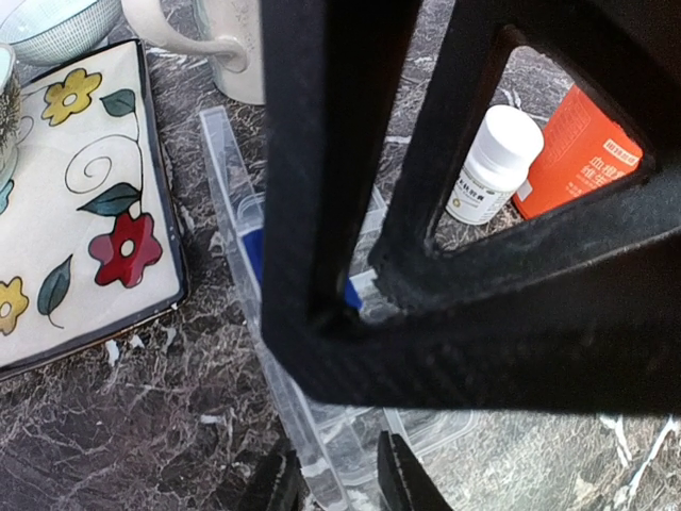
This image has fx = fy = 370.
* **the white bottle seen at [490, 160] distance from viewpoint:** 14.6 cm
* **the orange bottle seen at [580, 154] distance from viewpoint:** 13.3 cm
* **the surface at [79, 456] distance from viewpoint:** 12.2 cm
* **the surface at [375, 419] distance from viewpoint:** 14.2 cm
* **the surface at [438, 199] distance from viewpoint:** 7.0 cm
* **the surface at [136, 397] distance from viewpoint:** 13.7 cm
